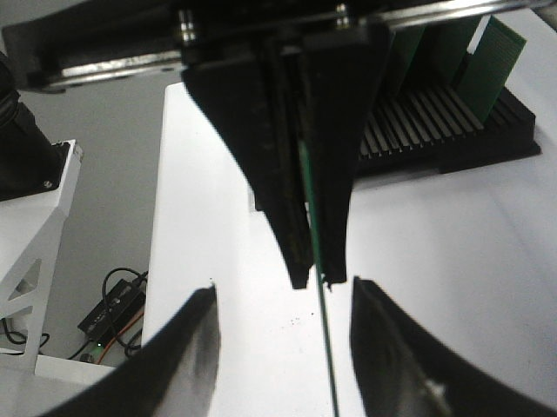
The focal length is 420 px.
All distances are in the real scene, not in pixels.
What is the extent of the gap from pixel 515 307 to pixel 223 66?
0.943ft

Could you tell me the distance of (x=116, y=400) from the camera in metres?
0.067

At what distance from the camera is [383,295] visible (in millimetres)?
103

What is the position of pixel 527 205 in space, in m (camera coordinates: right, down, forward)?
(0.198, 0.005, 0.346)

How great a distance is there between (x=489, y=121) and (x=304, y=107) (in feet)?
1.114

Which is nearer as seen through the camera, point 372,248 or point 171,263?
point 372,248

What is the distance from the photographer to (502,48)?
1.197 feet

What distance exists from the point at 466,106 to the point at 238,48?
0.358 meters

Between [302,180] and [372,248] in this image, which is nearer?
[302,180]

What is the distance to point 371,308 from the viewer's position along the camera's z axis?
96 mm

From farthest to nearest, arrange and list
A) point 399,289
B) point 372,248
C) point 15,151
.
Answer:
point 15,151 → point 372,248 → point 399,289

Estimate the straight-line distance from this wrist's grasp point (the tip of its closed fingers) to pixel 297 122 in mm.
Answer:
54

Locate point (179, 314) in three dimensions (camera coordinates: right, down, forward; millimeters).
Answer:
(-23, 26, 96)

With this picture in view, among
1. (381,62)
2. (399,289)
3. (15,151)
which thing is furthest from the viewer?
(15,151)

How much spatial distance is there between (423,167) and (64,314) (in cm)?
136.5

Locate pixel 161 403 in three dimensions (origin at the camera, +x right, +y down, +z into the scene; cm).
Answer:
(-1.9, 3.2, 6.7)

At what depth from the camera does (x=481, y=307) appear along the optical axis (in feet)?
1.004

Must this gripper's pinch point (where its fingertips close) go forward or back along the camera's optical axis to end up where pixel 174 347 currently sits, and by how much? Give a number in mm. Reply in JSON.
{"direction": "back", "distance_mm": 34}

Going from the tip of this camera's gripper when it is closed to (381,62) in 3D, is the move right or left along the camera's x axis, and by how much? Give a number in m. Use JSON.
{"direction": "right", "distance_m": 0.024}

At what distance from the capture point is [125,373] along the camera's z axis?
75 mm

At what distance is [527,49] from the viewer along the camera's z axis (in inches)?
18.22

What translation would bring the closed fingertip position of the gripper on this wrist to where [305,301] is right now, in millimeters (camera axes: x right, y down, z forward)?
(18, 49, 220)

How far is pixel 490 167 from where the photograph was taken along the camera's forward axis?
0.377 m

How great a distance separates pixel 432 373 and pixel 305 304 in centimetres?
27.0

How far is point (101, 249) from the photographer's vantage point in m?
1.528

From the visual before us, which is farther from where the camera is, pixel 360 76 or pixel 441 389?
pixel 360 76

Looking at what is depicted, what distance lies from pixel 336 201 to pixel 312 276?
0.231 metres
